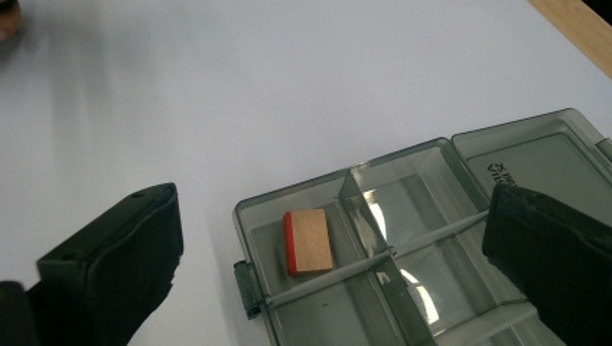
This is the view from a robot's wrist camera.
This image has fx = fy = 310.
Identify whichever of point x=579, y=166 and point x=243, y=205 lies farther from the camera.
point x=579, y=166
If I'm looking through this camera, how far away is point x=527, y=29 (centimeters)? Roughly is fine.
30
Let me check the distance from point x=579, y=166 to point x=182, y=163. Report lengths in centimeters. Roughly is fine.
28
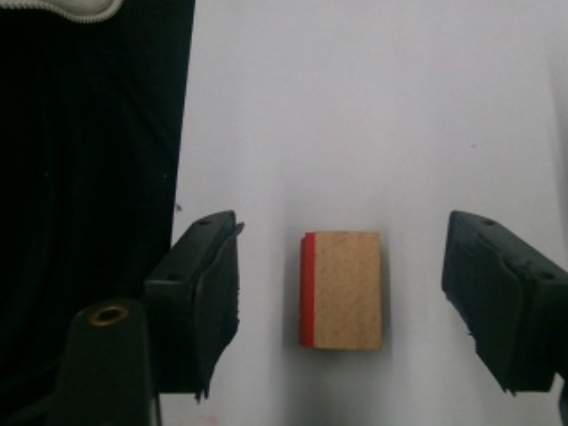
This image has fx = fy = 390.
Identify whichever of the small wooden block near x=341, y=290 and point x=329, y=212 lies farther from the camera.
point x=329, y=212
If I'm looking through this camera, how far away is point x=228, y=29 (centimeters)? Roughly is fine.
16
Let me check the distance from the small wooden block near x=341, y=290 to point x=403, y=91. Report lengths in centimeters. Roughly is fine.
8
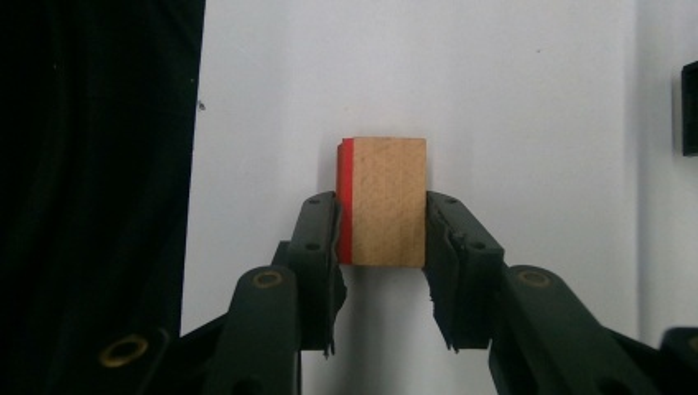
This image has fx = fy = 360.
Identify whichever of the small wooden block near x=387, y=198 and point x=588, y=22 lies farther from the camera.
point x=588, y=22
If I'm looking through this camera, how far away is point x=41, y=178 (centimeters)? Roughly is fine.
14
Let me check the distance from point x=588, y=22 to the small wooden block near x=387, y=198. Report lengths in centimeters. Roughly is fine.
9
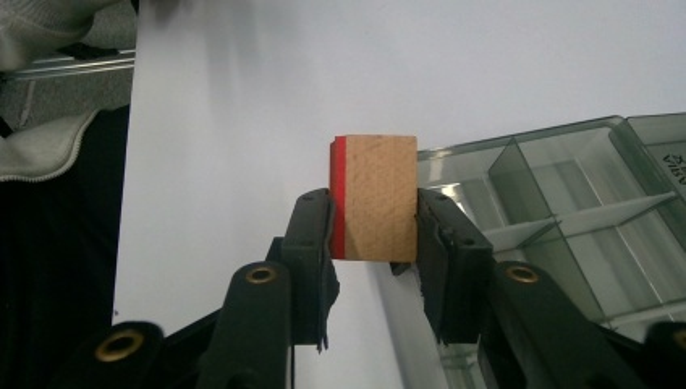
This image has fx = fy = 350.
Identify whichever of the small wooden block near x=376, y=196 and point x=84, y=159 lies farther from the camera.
point x=84, y=159
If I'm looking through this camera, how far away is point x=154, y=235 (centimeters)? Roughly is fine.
21
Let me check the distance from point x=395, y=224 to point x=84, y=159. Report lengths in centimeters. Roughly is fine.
32
